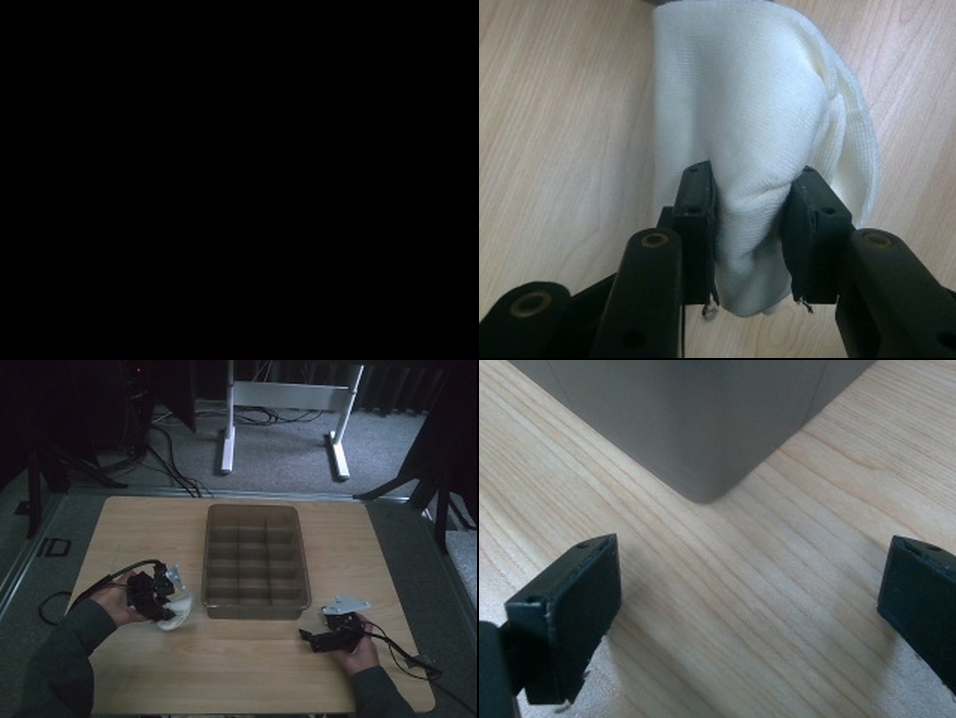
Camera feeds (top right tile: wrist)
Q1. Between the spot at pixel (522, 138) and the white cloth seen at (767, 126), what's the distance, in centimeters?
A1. approximately 16.6 centimeters

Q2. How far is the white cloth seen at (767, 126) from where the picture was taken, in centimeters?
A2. approximately 8.6 centimeters

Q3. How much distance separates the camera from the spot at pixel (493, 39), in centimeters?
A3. approximately 19.0 centimeters

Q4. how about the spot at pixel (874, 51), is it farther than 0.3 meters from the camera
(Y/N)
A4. N

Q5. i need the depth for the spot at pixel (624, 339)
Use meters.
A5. approximately 0.048 meters

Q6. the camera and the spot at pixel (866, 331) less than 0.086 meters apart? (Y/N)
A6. Y

